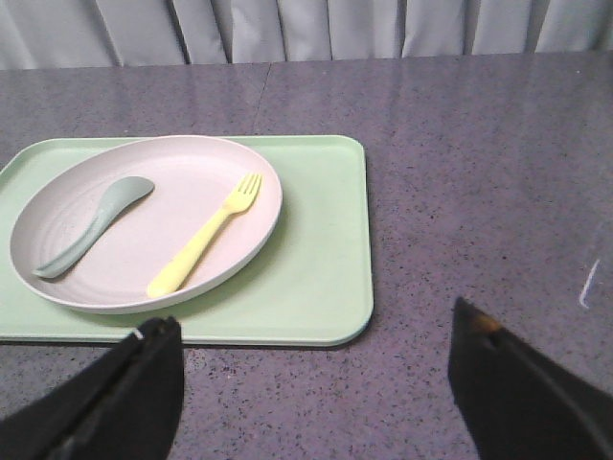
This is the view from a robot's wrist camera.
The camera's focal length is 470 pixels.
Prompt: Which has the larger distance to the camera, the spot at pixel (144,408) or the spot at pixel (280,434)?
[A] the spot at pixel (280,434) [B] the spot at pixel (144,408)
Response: [A] the spot at pixel (280,434)

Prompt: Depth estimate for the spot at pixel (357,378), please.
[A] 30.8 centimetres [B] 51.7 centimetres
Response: [A] 30.8 centimetres

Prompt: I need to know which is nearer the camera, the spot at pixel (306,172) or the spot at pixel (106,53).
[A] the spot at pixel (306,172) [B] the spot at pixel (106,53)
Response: [A] the spot at pixel (306,172)

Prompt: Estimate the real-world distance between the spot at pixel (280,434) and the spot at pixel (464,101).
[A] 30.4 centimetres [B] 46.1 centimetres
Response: [B] 46.1 centimetres

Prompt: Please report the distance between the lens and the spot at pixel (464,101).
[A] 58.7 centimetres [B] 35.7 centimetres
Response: [A] 58.7 centimetres

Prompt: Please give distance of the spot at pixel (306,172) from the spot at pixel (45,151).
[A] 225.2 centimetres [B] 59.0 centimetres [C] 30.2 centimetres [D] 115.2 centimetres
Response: [C] 30.2 centimetres

